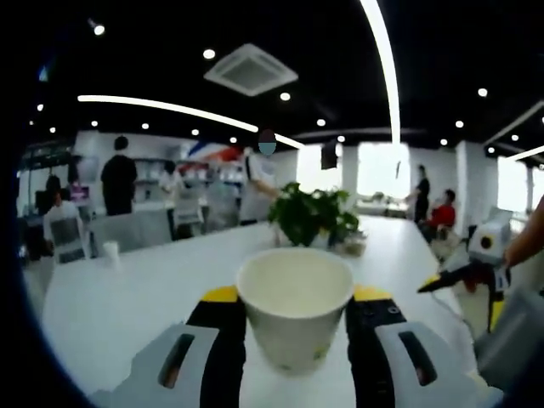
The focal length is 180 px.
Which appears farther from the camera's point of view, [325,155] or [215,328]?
[325,155]

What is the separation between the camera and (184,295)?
0.391m

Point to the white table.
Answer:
(127,297)

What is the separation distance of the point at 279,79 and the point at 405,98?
246.8cm

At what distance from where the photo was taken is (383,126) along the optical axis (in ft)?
12.360

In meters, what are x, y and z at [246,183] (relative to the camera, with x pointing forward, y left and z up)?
(1.459, 0.356, 0.212)

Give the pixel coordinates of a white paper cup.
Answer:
(295, 316)

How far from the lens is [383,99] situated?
2756mm

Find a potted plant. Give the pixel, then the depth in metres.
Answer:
(310,214), 0.650 metres

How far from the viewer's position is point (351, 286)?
0.086m

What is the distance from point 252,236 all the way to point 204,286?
22.44 inches

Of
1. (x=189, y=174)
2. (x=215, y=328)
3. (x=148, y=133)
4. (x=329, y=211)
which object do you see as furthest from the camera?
(x=189, y=174)

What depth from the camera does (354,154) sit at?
5221mm

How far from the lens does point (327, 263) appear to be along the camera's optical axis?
11.2cm

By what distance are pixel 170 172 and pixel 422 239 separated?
4.851 m

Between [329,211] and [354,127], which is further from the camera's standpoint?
[354,127]

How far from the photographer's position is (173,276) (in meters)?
0.473

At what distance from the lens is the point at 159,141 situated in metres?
3.572

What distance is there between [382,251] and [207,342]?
889mm

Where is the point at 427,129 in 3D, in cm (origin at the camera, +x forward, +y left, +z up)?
(326.3, -345.2, 199.7)
